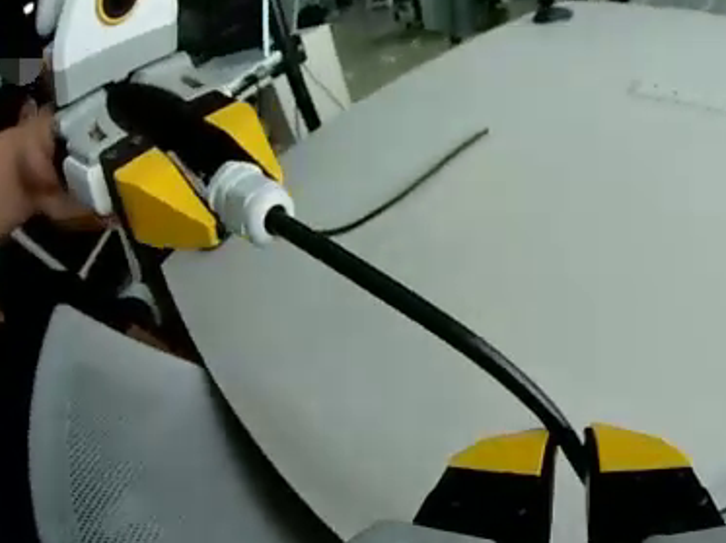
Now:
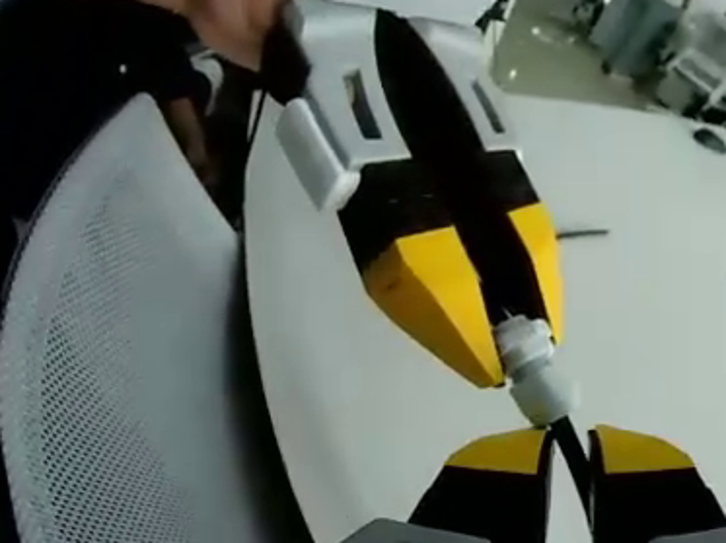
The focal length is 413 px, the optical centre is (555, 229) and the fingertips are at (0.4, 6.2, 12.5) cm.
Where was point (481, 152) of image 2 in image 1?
[184, 103]
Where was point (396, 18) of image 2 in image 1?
[117, 83]
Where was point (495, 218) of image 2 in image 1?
[195, 128]
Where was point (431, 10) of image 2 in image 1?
[133, 62]
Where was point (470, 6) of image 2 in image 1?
[154, 35]
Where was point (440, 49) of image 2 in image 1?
[151, 78]
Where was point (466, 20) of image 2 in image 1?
[162, 53]
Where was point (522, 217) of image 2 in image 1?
[218, 115]
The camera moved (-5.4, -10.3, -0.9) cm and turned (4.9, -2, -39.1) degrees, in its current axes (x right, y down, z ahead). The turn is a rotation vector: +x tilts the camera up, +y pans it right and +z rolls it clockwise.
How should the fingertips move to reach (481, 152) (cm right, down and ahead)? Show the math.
Same point in image 1: (184, 103)
Lens distortion: too large to triangulate
Depth by eye ≈ 13.5 cm
Right of the camera = (x - centre x) · depth / focal length = (481 - 555) · 13.5 / 413 = -2.4 cm
Down from the camera = (y - centre y) · depth / focal length = (152 - 229) · 13.5 / 413 = -2.5 cm
From the fingertips = (right, down, depth) - fingertips = (-2.4, -2.5, 13.5) - (0.4, 6.2, 12.5) = (-2.8, -8.7, 1.0) cm
If I closed now, would that point be between the fingertips? no
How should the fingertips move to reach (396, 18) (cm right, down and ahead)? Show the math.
Same point in image 1: (117, 83)
Lens distortion: too large to triangulate
Depth by eye ≈ 13.1 cm
Right of the camera ≈ -5.9 cm
Down from the camera ≈ -7.9 cm
From the fingertips = (right, down, depth) - fingertips = (-5.9, -7.9, 13.1) - (0.4, 6.2, 12.5) = (-6.3, -14.1, 0.6) cm
If I closed now, would that point be between the fingertips? no
